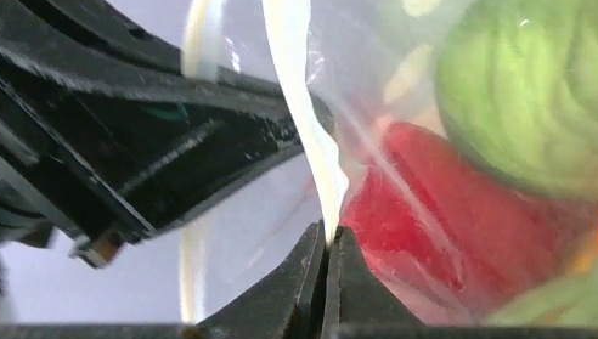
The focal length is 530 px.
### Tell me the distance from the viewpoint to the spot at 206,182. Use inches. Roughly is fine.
around 8 inches

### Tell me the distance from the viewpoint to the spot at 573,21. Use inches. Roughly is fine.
around 7 inches

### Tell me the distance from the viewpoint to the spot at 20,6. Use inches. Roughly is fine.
around 8 inches

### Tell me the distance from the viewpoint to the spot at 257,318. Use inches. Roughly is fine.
around 3 inches

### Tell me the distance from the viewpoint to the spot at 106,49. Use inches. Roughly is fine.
around 8 inches

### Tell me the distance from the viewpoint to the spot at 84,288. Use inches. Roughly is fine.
around 26 inches

